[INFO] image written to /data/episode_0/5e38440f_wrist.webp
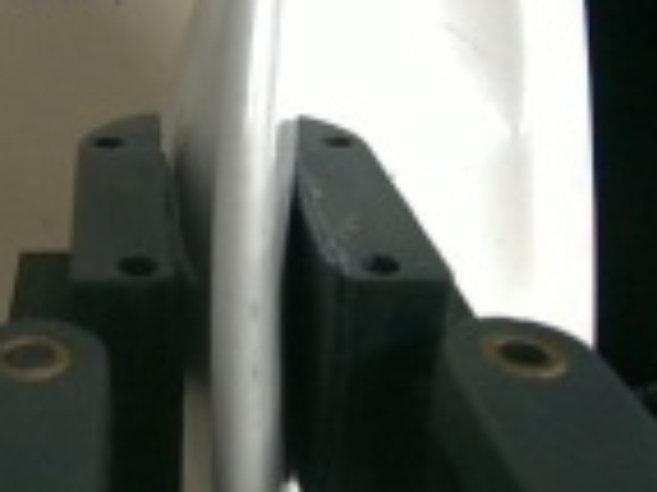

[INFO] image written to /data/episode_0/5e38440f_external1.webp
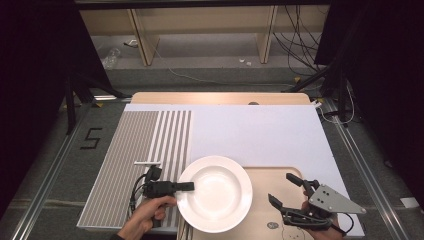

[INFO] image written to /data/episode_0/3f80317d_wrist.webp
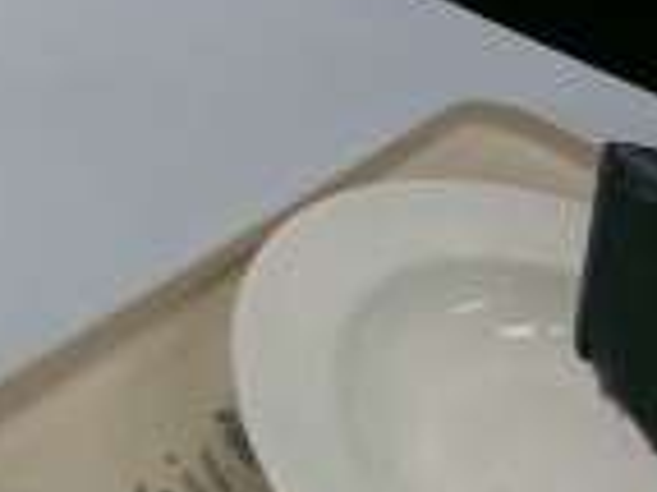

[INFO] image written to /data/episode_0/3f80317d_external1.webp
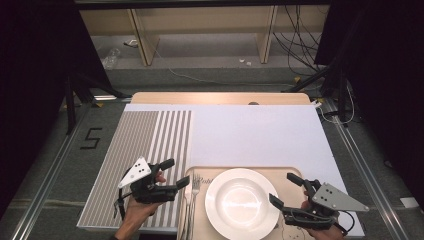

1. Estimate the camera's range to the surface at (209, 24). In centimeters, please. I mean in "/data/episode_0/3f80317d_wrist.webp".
48.4 centimetres
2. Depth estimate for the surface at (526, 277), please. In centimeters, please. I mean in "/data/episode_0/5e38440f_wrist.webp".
23.9 centimetres
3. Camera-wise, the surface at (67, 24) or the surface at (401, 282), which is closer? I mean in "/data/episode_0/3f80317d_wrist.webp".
The surface at (401, 282)
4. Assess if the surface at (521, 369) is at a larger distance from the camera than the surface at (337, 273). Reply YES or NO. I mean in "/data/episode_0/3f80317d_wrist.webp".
YES
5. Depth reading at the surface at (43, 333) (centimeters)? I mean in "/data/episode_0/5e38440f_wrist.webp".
7.2 centimetres
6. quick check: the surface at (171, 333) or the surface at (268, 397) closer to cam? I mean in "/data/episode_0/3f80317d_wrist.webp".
The surface at (268, 397)
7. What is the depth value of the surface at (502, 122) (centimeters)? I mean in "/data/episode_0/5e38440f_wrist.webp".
23.2 centimetres
